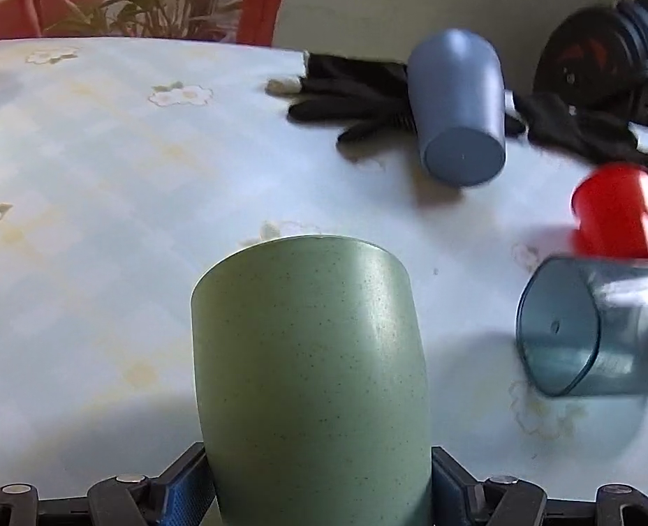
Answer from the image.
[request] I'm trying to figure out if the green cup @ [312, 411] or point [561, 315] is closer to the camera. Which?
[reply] The green cup @ [312, 411]
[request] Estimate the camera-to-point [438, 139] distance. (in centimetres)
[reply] Around 30.0 cm
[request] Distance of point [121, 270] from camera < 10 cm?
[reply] No
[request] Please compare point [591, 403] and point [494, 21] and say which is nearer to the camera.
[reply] Point [591, 403]
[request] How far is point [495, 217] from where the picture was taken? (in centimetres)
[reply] Around 31.8 cm
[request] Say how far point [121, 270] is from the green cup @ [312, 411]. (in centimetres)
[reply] Around 15.1 cm
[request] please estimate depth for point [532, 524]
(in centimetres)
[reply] Around 7.6 cm
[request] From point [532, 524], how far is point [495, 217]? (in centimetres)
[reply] Around 26.3 cm
